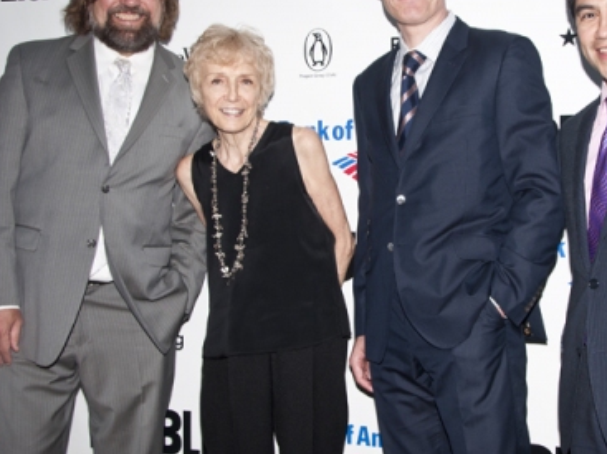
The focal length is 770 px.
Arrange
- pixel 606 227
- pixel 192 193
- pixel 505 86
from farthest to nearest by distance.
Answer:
1. pixel 192 193
2. pixel 505 86
3. pixel 606 227

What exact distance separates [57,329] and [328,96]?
1.37 metres

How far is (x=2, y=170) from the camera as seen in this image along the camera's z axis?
2760 millimetres

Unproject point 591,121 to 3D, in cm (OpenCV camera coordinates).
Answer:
(81, -30, 212)

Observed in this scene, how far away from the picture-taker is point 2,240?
9.01 ft

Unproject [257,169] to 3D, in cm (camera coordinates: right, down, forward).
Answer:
(-15, -19, 252)

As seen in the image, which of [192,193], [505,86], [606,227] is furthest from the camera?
[192,193]

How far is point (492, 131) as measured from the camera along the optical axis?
7.30ft

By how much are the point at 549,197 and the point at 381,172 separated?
0.54 meters

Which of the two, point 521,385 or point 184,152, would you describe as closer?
point 521,385

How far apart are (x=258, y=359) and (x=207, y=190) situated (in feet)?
1.91

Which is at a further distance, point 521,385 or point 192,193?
point 192,193

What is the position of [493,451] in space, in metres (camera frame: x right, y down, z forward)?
(0.54, 0.64, 2.18)

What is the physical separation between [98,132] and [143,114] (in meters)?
0.16

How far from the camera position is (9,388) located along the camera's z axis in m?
2.79

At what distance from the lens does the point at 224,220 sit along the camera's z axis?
2539 mm

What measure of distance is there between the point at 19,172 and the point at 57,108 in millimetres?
263

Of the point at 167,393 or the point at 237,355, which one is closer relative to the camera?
the point at 237,355

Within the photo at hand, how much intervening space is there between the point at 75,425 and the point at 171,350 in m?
0.97

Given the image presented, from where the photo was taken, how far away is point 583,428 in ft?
6.53

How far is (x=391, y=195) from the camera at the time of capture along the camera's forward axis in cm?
236

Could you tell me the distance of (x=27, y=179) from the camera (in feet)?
9.13

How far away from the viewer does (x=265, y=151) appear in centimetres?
253
